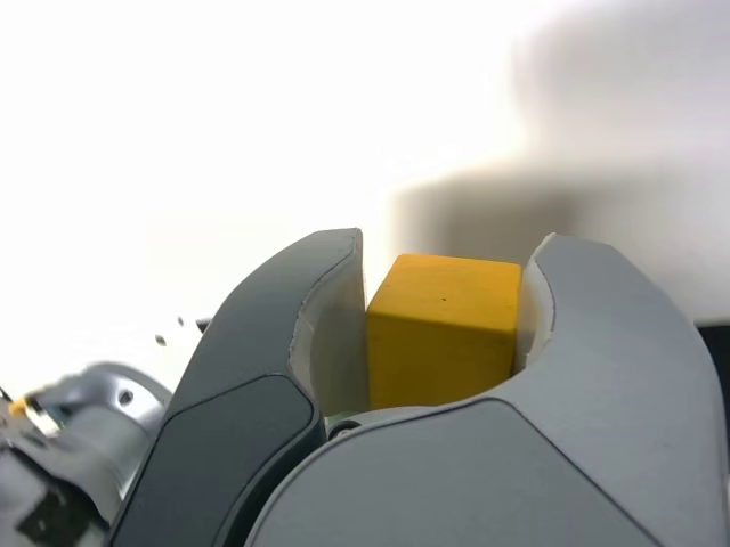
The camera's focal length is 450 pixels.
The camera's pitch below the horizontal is 54 degrees.
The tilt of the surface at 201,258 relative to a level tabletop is 0 degrees.
